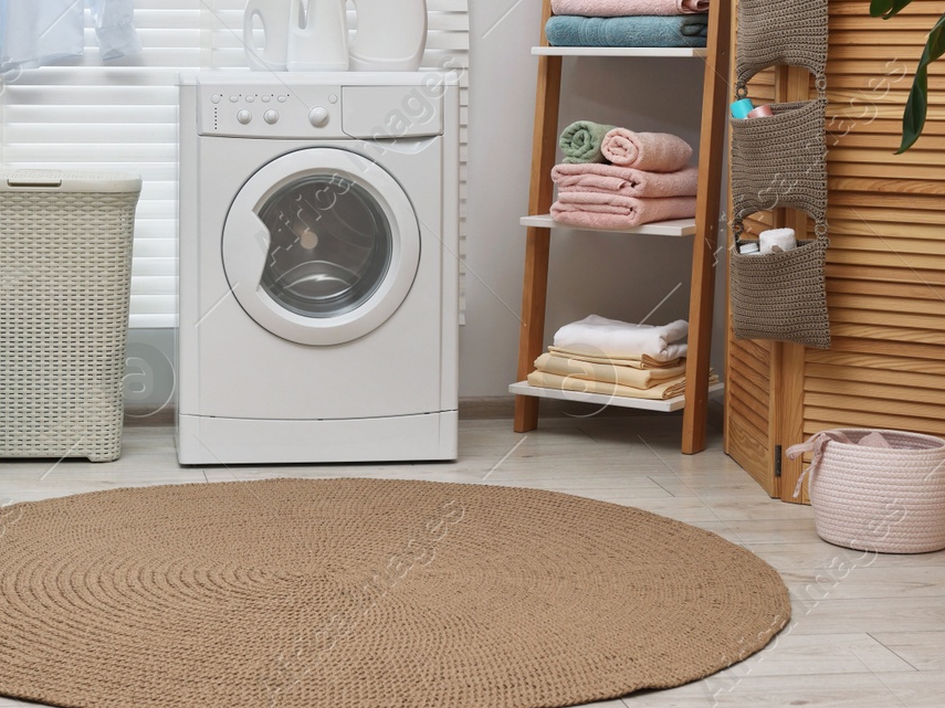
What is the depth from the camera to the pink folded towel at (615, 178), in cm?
321.5
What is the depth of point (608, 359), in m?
3.23
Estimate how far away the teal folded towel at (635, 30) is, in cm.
320.9
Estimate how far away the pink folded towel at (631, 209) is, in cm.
320.5
